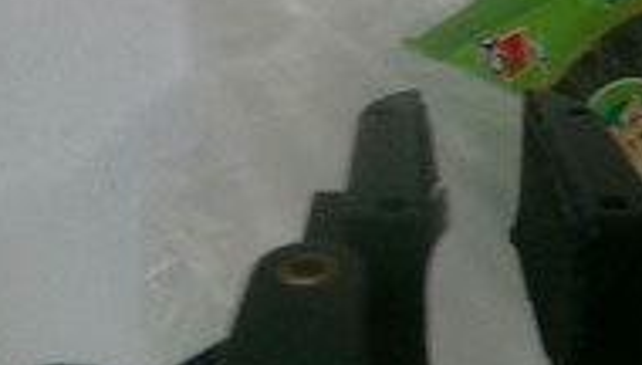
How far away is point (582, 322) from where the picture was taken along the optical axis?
0.077 m

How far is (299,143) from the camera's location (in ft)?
0.667

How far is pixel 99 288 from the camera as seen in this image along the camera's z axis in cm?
18.9

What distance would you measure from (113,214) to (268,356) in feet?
0.454

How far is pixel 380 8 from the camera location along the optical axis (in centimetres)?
21.6

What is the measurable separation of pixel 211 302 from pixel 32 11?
89 mm

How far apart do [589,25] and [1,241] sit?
0.553ft

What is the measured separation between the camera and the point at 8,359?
0.598 ft

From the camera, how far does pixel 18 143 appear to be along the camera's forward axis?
7.51 inches

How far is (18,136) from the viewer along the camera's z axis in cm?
19.1

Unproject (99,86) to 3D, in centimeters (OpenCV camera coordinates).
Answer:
(-5.7, -2.6, 19.7)

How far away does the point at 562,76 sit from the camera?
0.675ft

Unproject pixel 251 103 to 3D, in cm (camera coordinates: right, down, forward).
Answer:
(-1.8, -2.2, 20.5)

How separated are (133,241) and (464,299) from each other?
0.291 feet

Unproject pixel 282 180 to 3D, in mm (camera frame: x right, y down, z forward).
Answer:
(-10, -1, 201)

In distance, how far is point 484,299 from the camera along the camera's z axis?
0.668 ft
